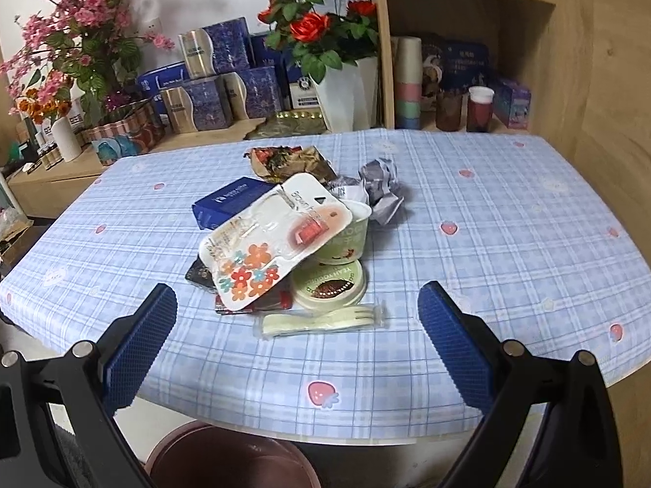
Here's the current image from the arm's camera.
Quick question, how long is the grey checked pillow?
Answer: I don't see the grey checked pillow anywhere in the frame.
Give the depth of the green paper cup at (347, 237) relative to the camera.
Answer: Roughly 0.32 m.
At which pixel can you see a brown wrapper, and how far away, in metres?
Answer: (283, 163), 0.45 m
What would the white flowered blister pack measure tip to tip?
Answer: Roughly 0.17 m.
